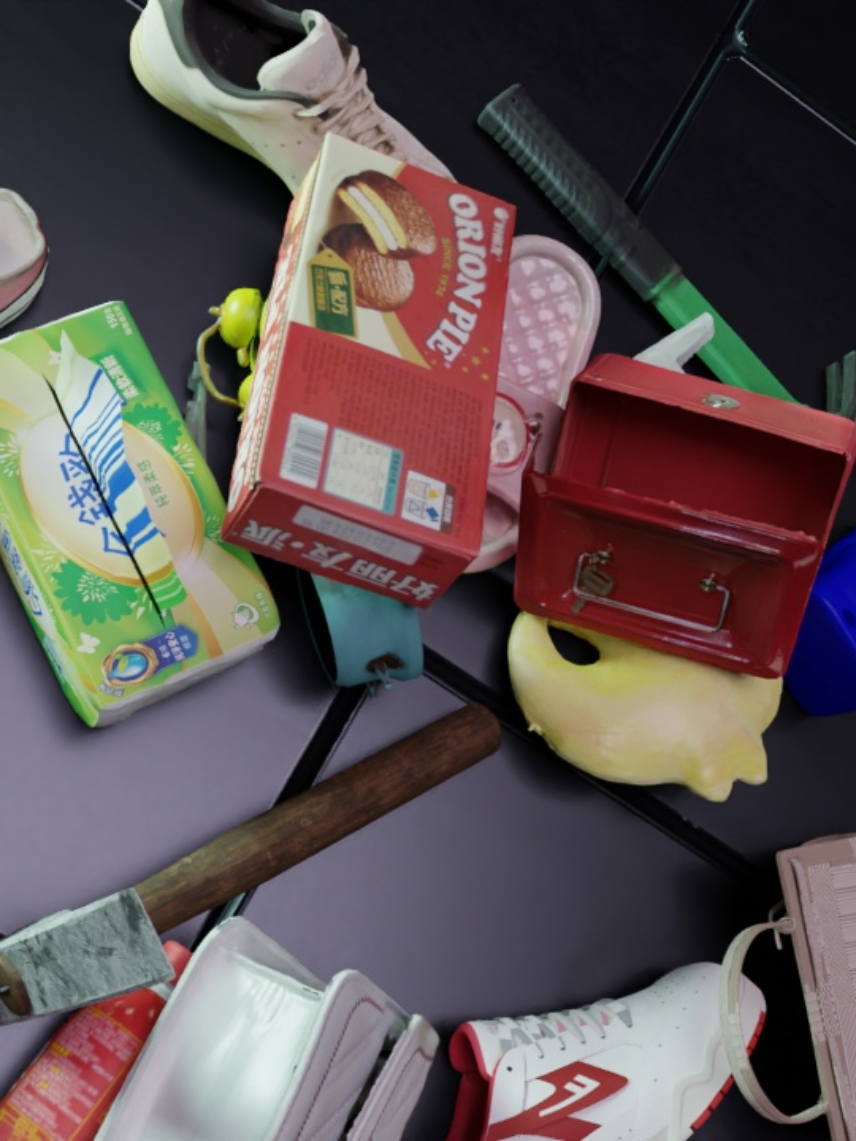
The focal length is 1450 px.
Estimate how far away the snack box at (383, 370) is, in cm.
73.8
